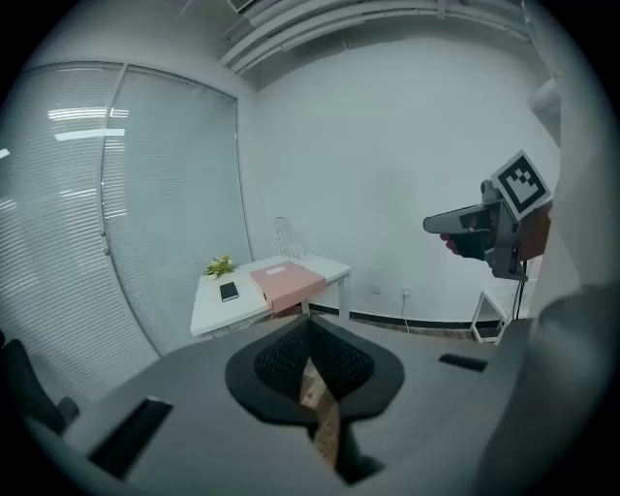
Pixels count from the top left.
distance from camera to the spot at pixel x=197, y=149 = 34.0 in
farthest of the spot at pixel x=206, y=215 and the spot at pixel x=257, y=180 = The spot at pixel x=257, y=180
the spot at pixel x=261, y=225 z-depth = 57.3 in
